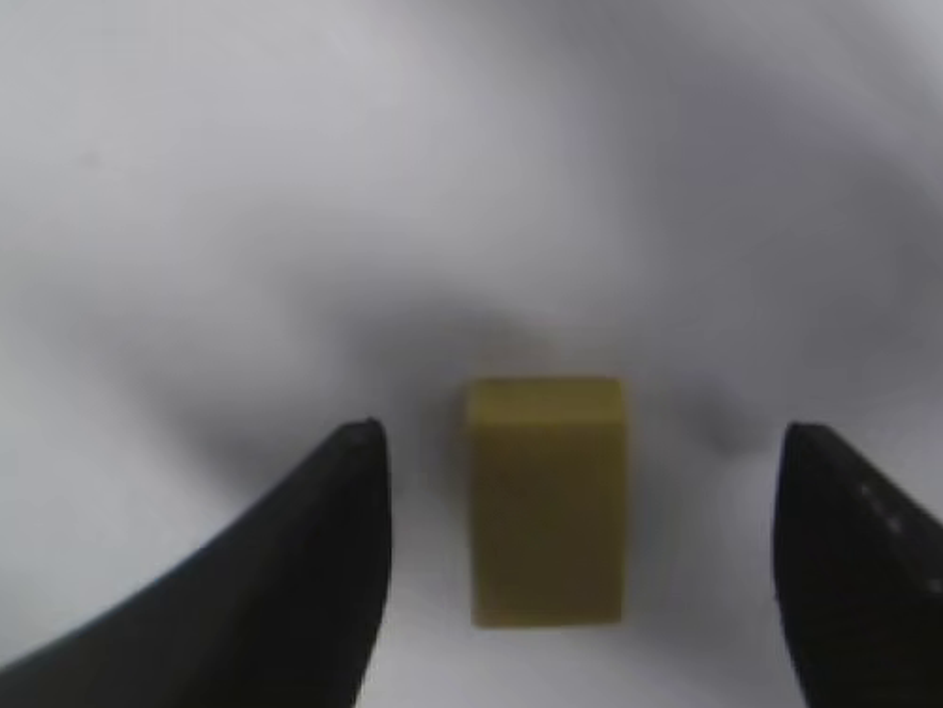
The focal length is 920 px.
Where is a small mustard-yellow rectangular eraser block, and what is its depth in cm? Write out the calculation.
Location: (546, 528)
Endpoints: (545, 377), (545, 626)
Apparent size = 626 - 377 = 249 px
Physical size ≈ 3.5 cm
Depth = focal length × physical size / apparent size = 920 × 3.5 / 249 = 12.9 cm
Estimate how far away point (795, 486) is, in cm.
11.0
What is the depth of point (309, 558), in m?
0.089
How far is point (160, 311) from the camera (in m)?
0.125
